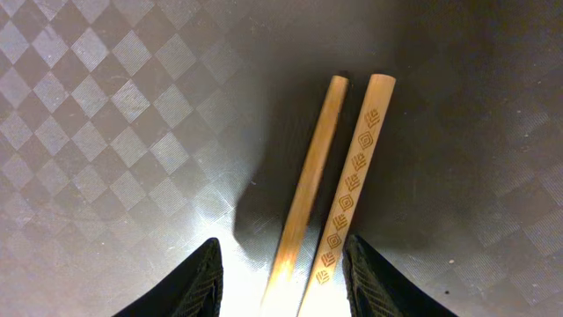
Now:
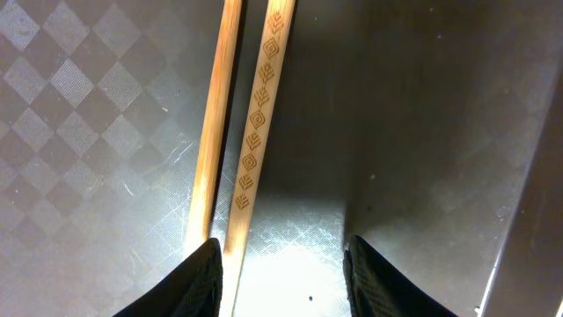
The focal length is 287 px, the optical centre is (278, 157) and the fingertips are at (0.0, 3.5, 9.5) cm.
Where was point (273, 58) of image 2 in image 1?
[366, 149]
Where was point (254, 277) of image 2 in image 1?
out of view
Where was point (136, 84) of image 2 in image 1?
[229, 159]
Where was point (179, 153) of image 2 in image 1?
[261, 224]
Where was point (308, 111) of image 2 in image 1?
[395, 199]
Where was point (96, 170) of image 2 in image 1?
[180, 232]
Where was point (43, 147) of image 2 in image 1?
[134, 205]
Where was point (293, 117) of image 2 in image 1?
[379, 203]
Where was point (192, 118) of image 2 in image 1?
[278, 192]
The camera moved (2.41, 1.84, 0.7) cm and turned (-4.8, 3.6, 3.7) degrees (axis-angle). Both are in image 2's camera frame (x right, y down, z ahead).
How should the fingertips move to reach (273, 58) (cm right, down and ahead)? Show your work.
In image 1: (366, 149)
Lens distortion: small
With the camera's turn undone = (366, 149) rotated by (4.8, -3.6, -3.7) degrees = (346, 120)
Parallax in x = 346 - 273 = 73 px
Pixels from centre = 346 - 278 = 68 px
Depth = (focal length × move right - pixels from centre × move ahead) / parallax = (287 × 2.41 - 68 × 0.7) / 73 = (691.67 - 47.6) / 73 = 644.07 / 73 = 8.8 cm
Right of the camera = (x - centre x) × depth / focal length = (273 - 278) × 8.8 / 287 = -0.2 cm
Down from the camera = (y - centre y) × depth / focal length = (58 - 157) × 8.8 / 287 = -3.0 cm
From the fingertips = (right, down, depth) - fingertips = (-0.2, -3.0, 8.8) - (0.0, 3.5, 9.5) = (-0.2, -6.5, -0.7) cm
Would closing now pinch that exact spot? no
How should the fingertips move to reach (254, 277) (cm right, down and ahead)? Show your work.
In image 1: out of view, so can't triangulate
Depth ≈ 11.5 cm
Right of the camera = (x - centre x) × depth / focal length = (254 - 278) × 11.5 / 287 = -1.0 cm
Down from the camera = (y - centre y) × depth / focal length = (277 - 157) × 11.5 / 287 = 4.8 cm
From the fingertips = (right, down, depth) - fingertips = (-1.0, 4.8, 11.5) - (0.0, 3.5, 9.5) = (-1.0, 1.3, 2.0) cm
Would closing now pinch that exact spot? no
